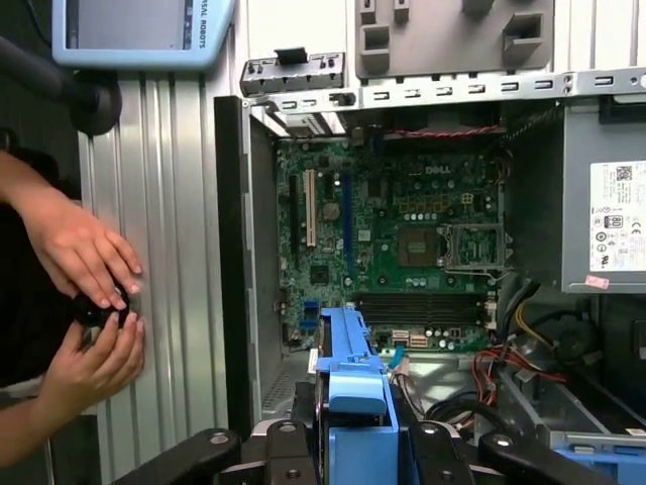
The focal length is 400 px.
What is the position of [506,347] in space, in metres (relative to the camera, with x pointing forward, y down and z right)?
(0.403, 0.101, 0.186)

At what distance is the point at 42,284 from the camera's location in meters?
0.740

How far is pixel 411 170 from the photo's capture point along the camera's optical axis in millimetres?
437

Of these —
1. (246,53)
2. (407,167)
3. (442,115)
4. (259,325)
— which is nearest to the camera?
(442,115)

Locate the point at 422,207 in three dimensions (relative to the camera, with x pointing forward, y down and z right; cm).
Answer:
(43.4, -4.4, 10.8)

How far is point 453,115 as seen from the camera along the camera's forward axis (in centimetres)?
29.3

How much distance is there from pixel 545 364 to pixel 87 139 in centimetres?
61.9

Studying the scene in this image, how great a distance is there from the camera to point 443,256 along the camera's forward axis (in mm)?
433

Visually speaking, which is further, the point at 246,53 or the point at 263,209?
the point at 246,53

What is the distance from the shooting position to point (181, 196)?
50.3cm

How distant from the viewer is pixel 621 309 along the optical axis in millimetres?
386

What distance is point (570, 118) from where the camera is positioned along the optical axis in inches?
11.09

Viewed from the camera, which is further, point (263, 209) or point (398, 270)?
point (398, 270)

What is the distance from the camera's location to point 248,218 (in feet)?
1.033

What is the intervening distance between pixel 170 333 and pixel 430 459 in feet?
1.594

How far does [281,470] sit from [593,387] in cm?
40.9

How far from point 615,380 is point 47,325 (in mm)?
892
